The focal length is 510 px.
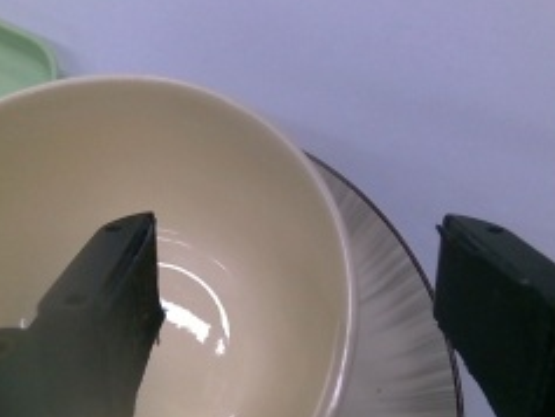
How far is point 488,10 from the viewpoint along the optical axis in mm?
251

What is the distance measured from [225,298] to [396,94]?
119 mm

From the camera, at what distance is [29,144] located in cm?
13.8

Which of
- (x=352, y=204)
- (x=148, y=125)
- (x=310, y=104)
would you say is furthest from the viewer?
(x=310, y=104)

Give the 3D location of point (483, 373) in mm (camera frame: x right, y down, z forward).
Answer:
(35, 28, 87)

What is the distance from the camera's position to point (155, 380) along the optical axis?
16.2cm

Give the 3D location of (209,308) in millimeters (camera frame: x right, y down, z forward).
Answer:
(-23, 34, 173)

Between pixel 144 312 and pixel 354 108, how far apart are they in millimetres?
159

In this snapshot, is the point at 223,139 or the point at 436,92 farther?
the point at 436,92

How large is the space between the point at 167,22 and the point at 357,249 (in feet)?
0.506

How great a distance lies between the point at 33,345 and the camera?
0.215ft

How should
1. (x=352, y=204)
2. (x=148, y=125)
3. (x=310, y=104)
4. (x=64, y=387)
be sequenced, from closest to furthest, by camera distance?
1. (x=64, y=387)
2. (x=148, y=125)
3. (x=352, y=204)
4. (x=310, y=104)

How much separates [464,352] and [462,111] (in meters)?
0.153

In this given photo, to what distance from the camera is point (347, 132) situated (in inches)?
8.54

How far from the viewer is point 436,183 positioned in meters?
0.206

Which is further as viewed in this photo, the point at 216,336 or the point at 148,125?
the point at 216,336

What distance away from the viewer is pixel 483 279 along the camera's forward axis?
0.086 meters

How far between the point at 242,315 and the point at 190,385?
0.090 feet

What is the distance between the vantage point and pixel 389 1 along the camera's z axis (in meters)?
0.255

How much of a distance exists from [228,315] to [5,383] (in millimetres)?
114

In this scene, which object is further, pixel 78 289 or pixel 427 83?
pixel 427 83

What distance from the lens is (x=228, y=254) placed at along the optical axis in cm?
16.6

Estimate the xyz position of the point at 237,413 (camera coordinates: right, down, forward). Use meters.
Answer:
(-0.012, 0.063, 0.154)
